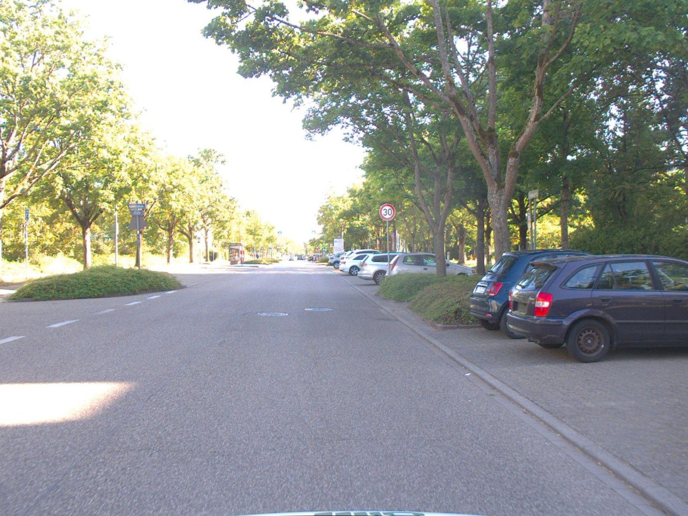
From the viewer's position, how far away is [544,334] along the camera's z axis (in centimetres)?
977

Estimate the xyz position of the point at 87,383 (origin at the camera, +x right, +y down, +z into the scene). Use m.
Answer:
(-2.99, 1.40, 8.05)

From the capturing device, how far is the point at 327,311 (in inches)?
731

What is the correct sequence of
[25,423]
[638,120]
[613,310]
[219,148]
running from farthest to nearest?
[219,148] → [638,120] → [613,310] → [25,423]

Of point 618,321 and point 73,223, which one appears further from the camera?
point 73,223

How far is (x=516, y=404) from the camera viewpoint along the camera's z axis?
722cm

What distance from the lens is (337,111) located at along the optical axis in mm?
21877

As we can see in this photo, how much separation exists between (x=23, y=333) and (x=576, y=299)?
10086 mm

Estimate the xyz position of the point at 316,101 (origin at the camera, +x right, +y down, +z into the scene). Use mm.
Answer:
(-1044, -5573, 25902)

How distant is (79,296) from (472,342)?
16.7m

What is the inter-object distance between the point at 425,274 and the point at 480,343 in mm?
11511

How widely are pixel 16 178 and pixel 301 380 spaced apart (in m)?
28.6

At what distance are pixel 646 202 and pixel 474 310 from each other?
19.0 metres

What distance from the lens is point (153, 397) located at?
7251 millimetres

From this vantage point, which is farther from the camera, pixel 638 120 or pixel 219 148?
pixel 219 148

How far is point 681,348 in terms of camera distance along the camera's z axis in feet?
34.4

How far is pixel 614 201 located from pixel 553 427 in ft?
88.3

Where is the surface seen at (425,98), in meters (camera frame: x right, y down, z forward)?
(2.02, -3.74, 17.11)

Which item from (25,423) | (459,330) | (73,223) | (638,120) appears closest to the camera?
(25,423)

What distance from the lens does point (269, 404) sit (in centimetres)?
697

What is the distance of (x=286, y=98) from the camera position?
57.5 ft

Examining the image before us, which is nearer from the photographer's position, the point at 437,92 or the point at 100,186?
the point at 437,92

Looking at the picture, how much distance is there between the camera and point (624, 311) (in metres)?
9.56
